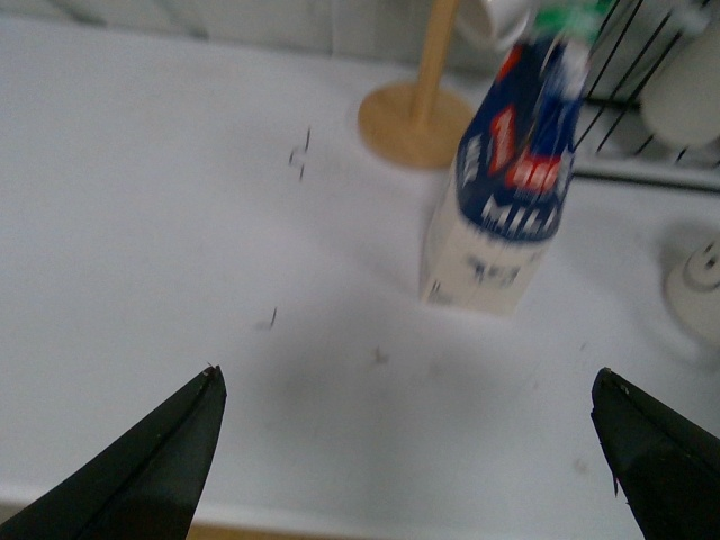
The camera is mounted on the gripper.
Is the surface at (623,381) in excess of 0.04 metres from the lens?
1. Yes 2. No
-> 1.
Give me the direct distance from the surface at (190,79) to the surface at (431,397).
1. 1.834 metres 2. 3.839 metres 3. 0.876 metres 4. 0.418 metres
-> 4.
The surface at (393,275) and the surface at (119,113): how much farther off is the second one?
1. 0.041 metres 2. 0.081 metres
-> 2.
How far off is the surface at (190,79) from whoever took this picture?
1. 0.080 metres 2. 0.266 metres 3. 0.146 metres 4. 0.487 metres
-> 4.
How far would I have to move to get from the surface at (628,204) to the surface at (119,113) in a straight line?
1. 1.009 metres 2. 0.516 metres
-> 2.
depth from camera for the surface at (431,397)
1. 0.315 metres 2. 0.464 metres 3. 0.683 metres 4. 1.006 metres
-> 1.
